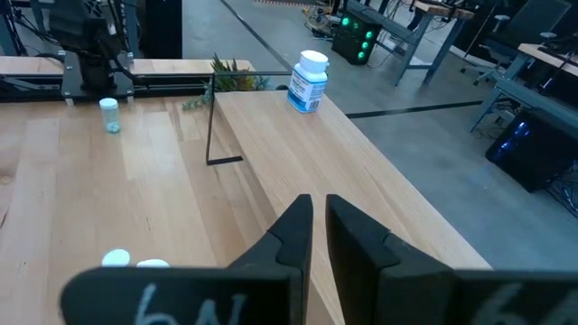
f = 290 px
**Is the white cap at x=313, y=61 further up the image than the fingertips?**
yes

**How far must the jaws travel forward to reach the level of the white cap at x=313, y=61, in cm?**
34.2

